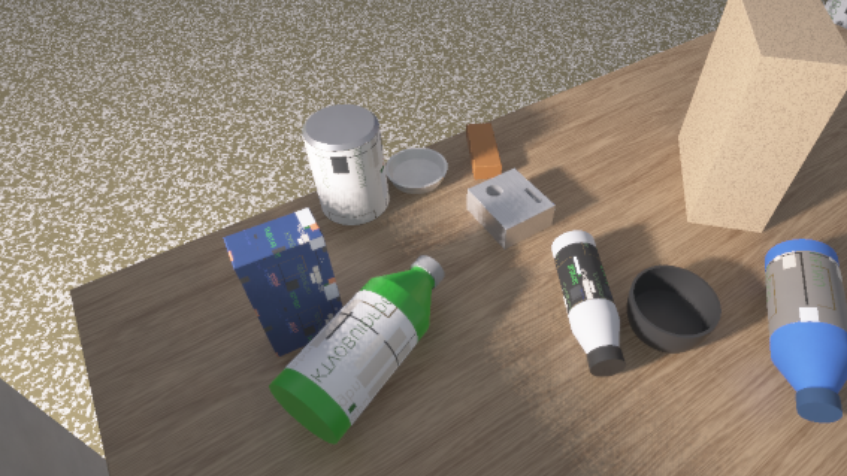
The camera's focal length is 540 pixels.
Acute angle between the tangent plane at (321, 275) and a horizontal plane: 90 deg
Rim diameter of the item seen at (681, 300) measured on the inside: 7.3 cm
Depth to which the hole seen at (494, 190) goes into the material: 1.4 cm
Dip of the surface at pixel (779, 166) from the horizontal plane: 90 deg
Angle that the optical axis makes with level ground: 48 deg
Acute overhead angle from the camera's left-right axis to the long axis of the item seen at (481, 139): 86 deg
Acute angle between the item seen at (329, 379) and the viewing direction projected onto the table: 39 deg
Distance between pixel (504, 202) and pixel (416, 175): 12.5 cm
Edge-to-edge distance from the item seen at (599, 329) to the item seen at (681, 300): 1.3 cm
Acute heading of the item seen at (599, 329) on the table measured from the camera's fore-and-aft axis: 2 deg
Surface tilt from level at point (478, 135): 0 deg
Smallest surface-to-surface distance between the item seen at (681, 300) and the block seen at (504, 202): 11.4 cm
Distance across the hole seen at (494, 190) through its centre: 1.8 cm
